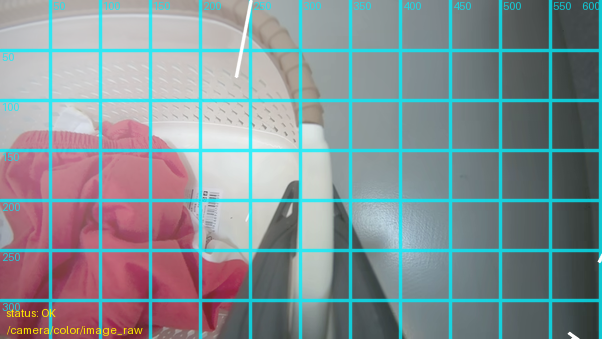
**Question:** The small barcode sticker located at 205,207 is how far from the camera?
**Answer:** about 9 inches

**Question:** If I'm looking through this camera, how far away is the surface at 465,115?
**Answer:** about 8 inches

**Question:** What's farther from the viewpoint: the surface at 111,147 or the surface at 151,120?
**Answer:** the surface at 151,120

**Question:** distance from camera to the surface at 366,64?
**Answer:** about 9 inches

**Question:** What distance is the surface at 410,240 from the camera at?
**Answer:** about 8 inches

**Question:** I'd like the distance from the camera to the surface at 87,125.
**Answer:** about 8 inches

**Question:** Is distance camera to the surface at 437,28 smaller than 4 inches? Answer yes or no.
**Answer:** no

